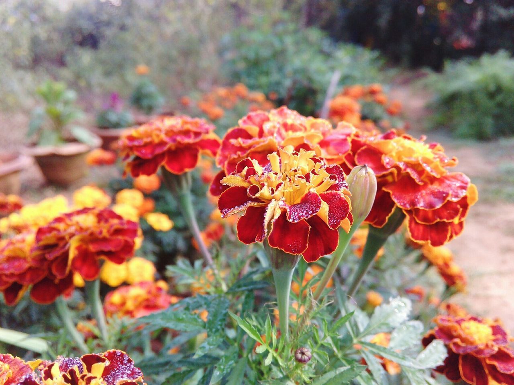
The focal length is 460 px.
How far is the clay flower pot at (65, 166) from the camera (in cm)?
96.6
